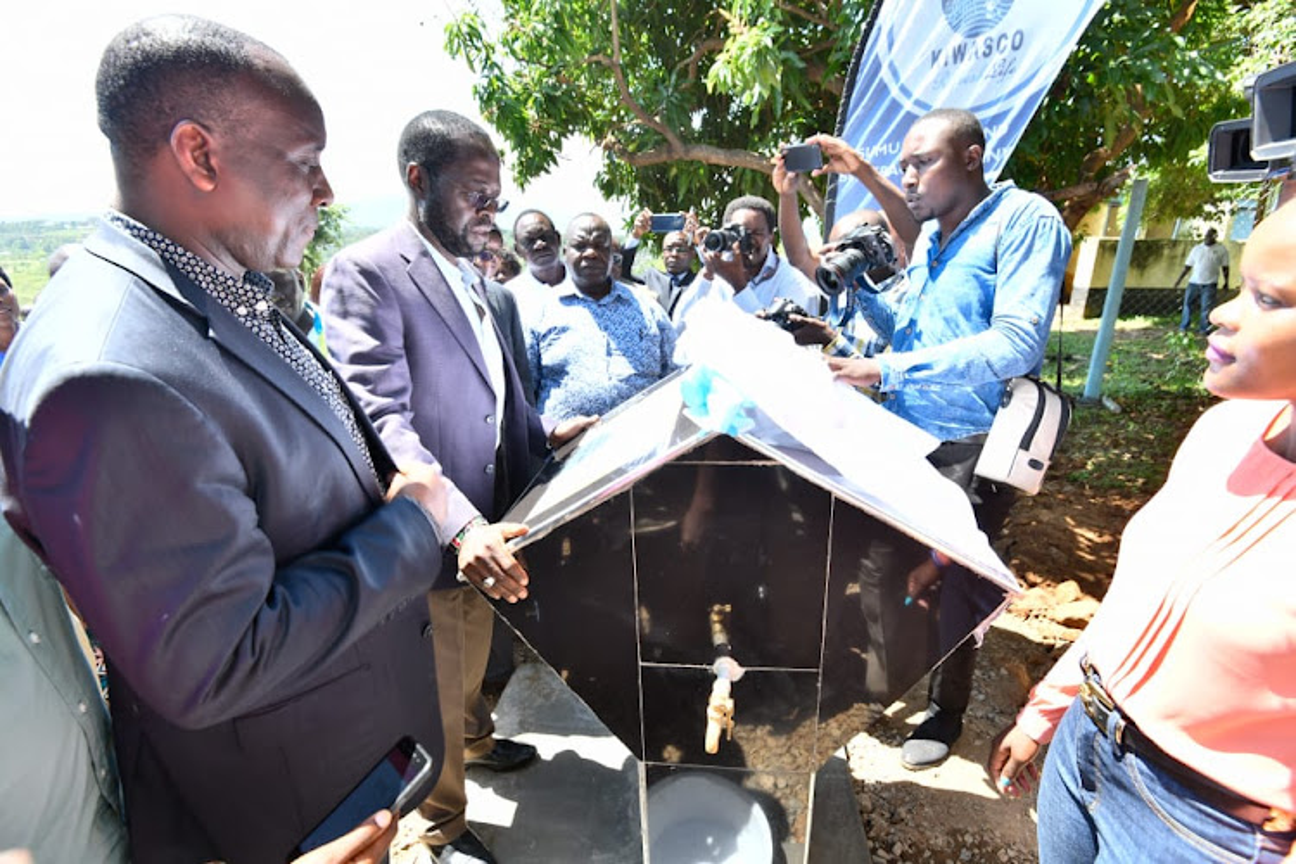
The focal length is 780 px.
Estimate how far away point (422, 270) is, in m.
1.66
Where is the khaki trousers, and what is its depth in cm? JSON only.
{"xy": [460, 704], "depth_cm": 177.3}
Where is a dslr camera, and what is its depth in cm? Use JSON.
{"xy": [857, 261], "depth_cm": 196.4}
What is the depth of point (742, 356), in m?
1.21
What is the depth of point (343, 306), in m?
1.59
